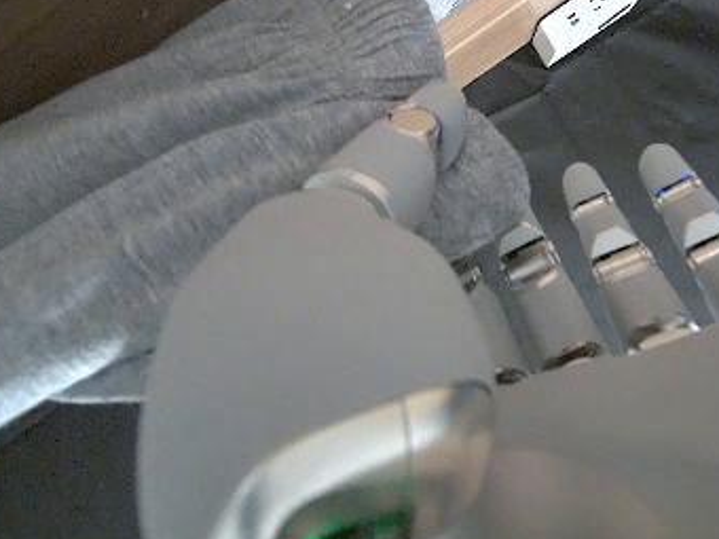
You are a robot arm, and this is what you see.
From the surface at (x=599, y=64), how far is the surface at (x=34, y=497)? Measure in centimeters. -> 111.5
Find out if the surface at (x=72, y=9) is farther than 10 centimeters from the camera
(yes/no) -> yes
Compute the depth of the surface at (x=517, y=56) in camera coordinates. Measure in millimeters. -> 648
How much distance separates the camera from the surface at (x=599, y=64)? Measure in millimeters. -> 616
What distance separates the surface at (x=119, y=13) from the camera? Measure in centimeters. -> 24.5
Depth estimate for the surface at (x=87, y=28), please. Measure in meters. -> 0.245
